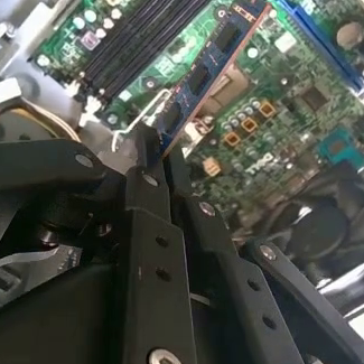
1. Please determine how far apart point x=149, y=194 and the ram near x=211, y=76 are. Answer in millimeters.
about 49 mm
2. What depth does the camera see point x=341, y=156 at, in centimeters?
about 36.8 cm
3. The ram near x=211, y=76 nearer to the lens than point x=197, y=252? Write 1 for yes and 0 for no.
0
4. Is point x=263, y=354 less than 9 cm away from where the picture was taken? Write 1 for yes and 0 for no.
1
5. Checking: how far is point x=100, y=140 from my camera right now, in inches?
about 15.1 in
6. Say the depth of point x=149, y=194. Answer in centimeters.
about 11.3 cm
